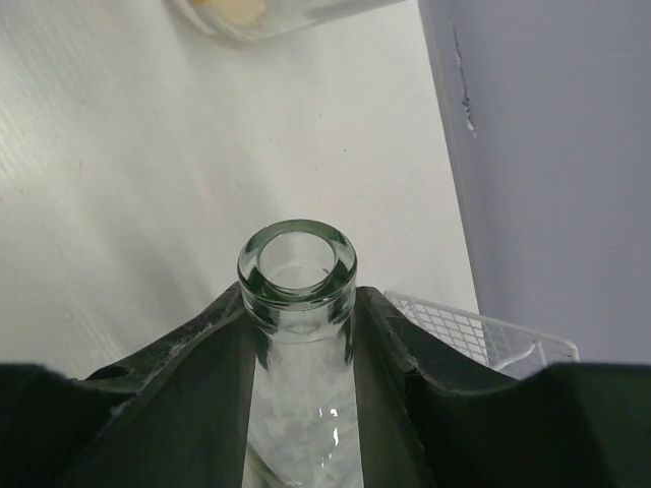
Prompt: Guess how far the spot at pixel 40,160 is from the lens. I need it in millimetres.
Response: 191

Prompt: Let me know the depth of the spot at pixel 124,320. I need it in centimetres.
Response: 22.8

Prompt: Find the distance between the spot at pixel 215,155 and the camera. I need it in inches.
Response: 9.8

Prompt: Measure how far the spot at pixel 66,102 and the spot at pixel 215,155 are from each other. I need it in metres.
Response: 0.079

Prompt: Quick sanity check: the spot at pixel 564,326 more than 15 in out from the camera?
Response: yes

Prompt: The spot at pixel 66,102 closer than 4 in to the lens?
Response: no

